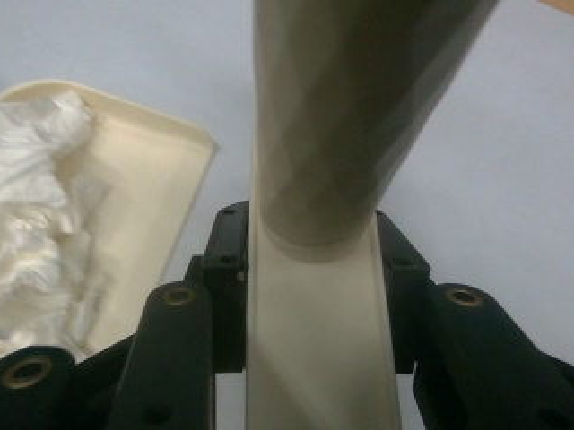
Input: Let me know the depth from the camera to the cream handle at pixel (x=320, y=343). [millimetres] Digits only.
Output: 73
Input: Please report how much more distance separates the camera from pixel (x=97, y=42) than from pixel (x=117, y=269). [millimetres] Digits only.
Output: 63
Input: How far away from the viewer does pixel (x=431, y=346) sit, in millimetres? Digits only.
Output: 68
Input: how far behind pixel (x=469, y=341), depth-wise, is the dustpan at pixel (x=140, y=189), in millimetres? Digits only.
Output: 132
